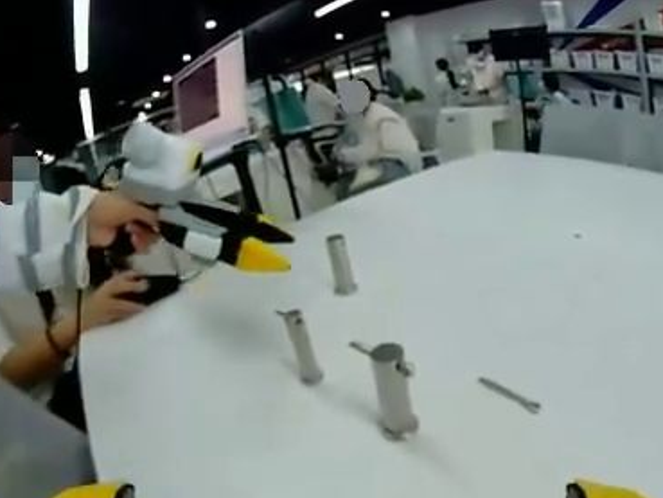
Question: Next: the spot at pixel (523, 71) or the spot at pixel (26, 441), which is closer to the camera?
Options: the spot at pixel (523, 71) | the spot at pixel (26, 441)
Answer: the spot at pixel (26, 441)

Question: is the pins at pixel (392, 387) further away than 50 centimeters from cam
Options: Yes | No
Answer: No

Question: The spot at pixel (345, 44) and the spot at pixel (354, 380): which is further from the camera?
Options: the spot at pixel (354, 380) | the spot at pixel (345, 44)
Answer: the spot at pixel (345, 44)

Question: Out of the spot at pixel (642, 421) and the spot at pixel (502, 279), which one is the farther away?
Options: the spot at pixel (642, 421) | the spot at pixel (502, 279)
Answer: the spot at pixel (502, 279)

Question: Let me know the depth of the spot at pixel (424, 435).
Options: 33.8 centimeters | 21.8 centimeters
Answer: 21.8 centimeters

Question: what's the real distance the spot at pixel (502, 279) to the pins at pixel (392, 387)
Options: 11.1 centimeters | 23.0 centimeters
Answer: 23.0 centimeters

